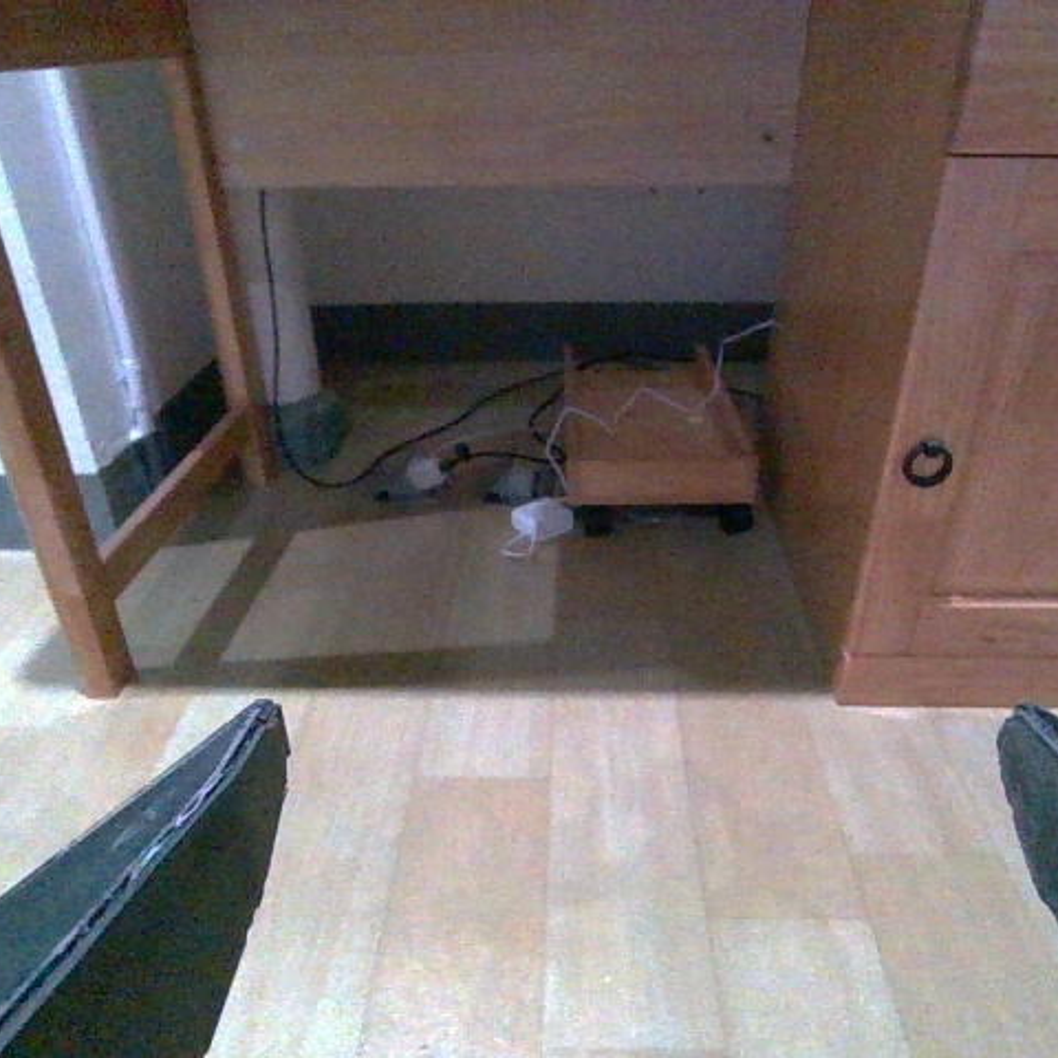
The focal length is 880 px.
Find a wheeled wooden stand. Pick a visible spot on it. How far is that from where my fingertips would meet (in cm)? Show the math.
Where the fingertips would meet: at (634, 736), depth ~ 10.0 cm
Wheeled wooden stand: at (664, 457), depth ~ 121.0 cm
Ahead = object depth - fingertip depth = 121.0 - 10.0 = 111.0 cm
Right of the fingertips ~ 12.9 cm
Down from the fingertips ~ -13.5 cm
Distance = sqrt(ahead**2 + right**2 + down**2) = sqrt(111.0**2 + 12.9**2 + (-13.5)**2) = 112.6 cm
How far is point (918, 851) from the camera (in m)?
0.75
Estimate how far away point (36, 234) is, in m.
0.97
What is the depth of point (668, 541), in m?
1.19
